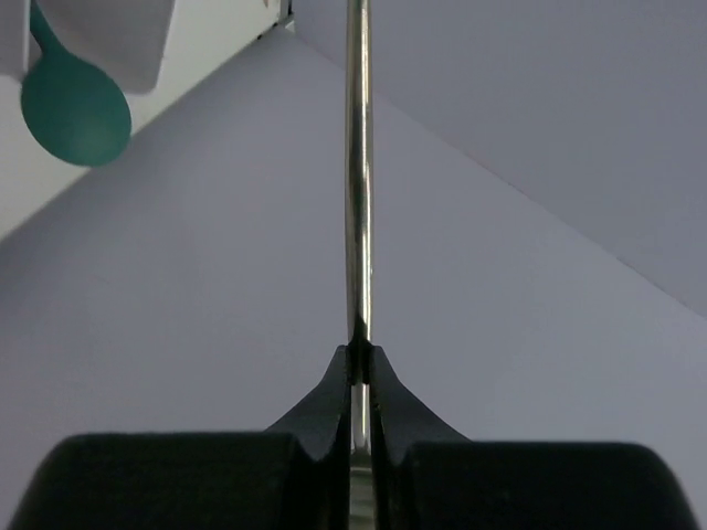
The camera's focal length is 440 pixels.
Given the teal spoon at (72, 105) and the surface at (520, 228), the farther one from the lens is the surface at (520, 228).
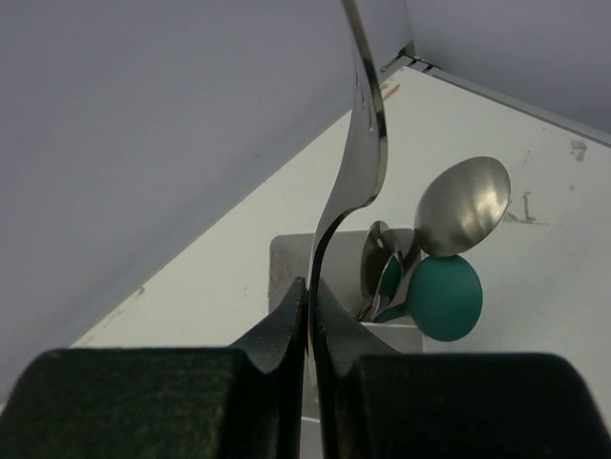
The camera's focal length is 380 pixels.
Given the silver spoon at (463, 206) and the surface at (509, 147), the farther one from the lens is the surface at (509, 147).
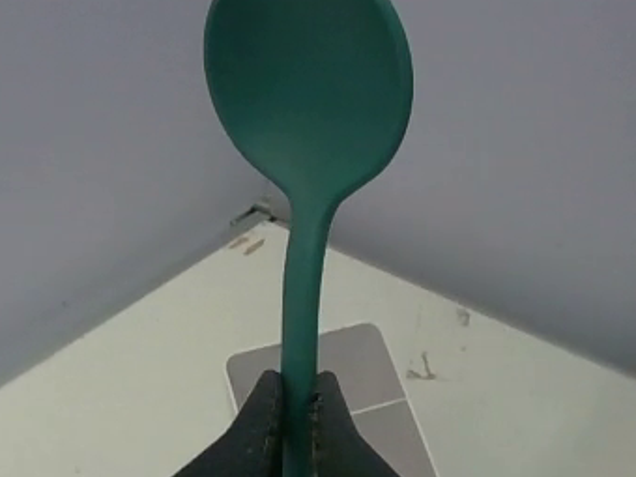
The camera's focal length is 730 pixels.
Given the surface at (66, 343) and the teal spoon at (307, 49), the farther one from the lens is the surface at (66, 343).
